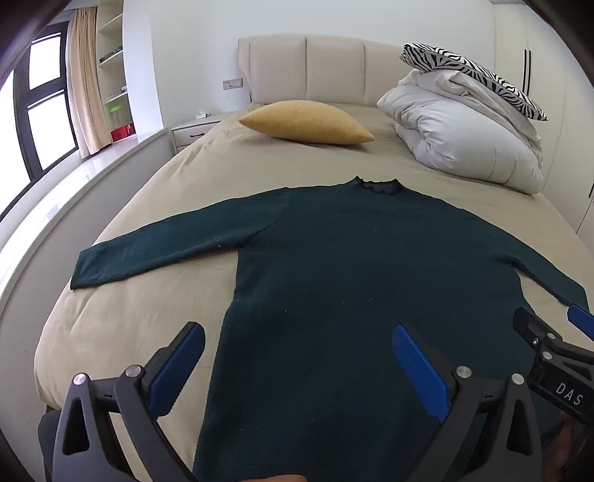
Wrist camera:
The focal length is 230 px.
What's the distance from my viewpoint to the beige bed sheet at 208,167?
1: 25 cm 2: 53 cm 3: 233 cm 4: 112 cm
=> 2
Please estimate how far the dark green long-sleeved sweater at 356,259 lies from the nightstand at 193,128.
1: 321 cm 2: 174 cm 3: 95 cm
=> 2
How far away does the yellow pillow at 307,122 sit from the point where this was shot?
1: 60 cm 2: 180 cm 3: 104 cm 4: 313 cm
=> 1
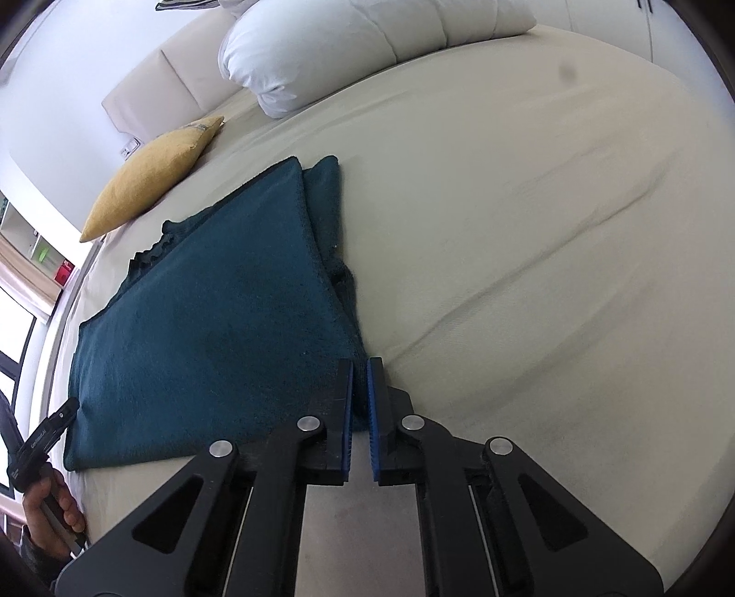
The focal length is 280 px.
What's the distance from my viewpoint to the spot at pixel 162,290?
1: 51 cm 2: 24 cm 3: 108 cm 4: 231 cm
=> 2
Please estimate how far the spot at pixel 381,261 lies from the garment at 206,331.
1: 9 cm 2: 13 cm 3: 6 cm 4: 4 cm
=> 2
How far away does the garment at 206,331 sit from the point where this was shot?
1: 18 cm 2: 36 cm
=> 1
